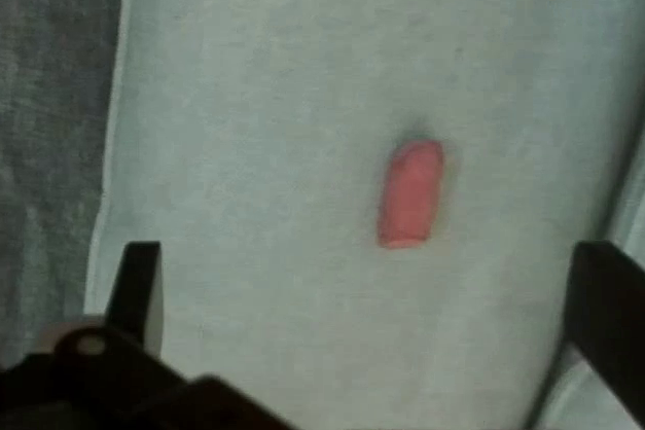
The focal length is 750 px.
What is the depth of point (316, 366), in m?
0.409
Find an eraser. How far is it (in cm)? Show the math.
Location: (411, 193)
Edges: (402, 248), (419, 136)
Size in pixels = sqrt((419 - 402)^2 + (248 - 136)^2) = 113 px
Real size ≈ 5.7 cm
Distance = focal length * real size / size in pixels = 750 * 5.7 / 113 = 37.8 cm
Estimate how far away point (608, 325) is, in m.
0.143
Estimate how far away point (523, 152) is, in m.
0.371
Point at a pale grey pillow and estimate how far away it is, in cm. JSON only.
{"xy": [261, 38], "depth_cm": 33.2}
